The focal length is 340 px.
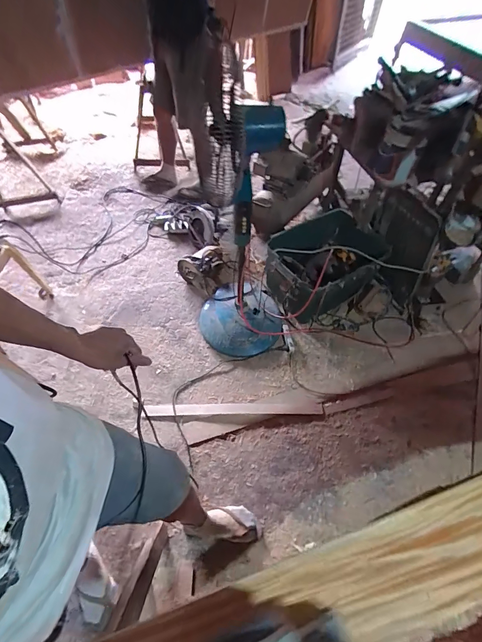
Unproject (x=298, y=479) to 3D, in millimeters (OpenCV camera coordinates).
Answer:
(216, 594, 1271)

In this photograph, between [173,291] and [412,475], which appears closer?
[412,475]

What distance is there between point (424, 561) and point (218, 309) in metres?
1.233

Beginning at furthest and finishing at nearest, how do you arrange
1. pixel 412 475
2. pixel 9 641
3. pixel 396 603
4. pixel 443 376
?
pixel 443 376, pixel 412 475, pixel 396 603, pixel 9 641

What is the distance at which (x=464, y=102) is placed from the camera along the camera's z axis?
1522mm

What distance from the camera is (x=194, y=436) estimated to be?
1339 mm

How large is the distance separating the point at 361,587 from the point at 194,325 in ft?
4.064

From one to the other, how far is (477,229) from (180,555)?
1655 mm

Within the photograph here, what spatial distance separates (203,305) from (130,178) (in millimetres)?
1108

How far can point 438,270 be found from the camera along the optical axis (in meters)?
1.789

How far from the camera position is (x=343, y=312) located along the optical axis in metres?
1.661

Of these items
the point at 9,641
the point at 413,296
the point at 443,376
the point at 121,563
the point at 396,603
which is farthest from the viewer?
the point at 413,296

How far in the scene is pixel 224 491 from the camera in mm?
1240

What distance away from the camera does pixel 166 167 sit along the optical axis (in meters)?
2.167

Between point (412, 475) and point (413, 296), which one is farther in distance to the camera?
point (413, 296)

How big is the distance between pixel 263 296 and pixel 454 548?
1288mm

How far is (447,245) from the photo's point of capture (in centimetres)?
181.8

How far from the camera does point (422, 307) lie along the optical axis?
1.713 meters

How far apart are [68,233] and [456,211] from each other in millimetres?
1930

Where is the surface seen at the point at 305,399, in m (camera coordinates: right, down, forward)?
(0.272, 0.330, 1.430)

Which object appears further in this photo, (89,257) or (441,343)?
(89,257)

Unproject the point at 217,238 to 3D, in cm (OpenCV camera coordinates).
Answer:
(-13.1, -45.9, 188.6)

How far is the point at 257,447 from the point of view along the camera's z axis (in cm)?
131.8
